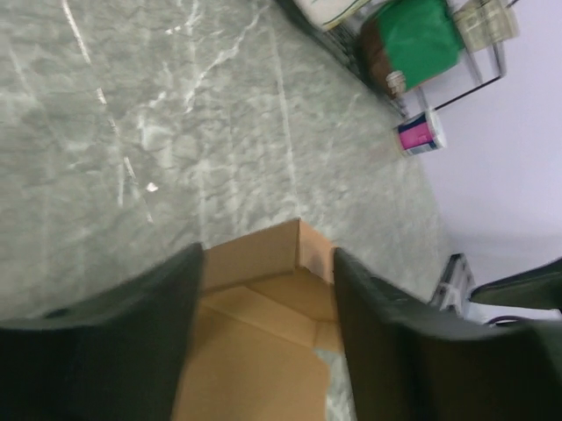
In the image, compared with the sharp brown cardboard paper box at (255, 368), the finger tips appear higher.
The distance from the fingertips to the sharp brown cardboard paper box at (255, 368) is 4.3 inches.
